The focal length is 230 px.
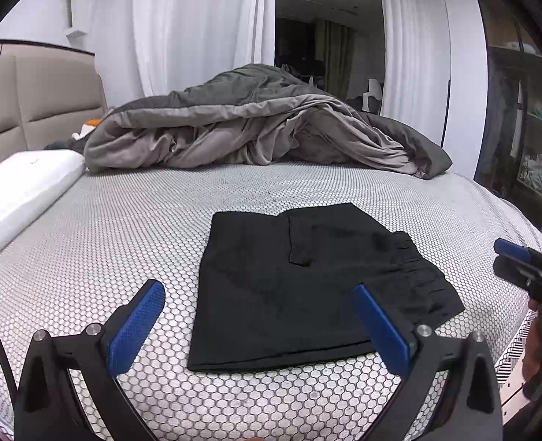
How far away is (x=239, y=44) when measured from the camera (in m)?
1.41

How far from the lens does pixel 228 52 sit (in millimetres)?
1456

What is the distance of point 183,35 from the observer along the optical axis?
1297mm

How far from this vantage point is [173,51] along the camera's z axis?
1.36 metres

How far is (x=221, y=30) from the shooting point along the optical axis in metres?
1.34

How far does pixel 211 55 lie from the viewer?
57.07 inches

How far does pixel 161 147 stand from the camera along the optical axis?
648 millimetres

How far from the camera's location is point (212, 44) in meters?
1.40
